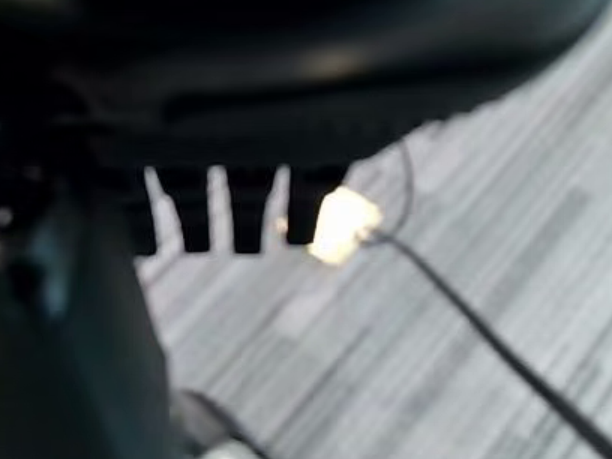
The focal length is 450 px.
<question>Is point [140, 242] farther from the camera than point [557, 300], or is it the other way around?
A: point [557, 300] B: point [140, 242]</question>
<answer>A</answer>
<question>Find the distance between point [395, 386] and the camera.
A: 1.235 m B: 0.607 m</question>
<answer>B</answer>
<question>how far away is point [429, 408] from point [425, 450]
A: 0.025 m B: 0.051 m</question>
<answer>B</answer>
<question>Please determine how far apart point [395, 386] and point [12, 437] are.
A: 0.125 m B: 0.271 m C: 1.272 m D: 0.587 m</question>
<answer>D</answer>
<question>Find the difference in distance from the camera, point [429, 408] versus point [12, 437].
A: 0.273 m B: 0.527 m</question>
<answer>B</answer>
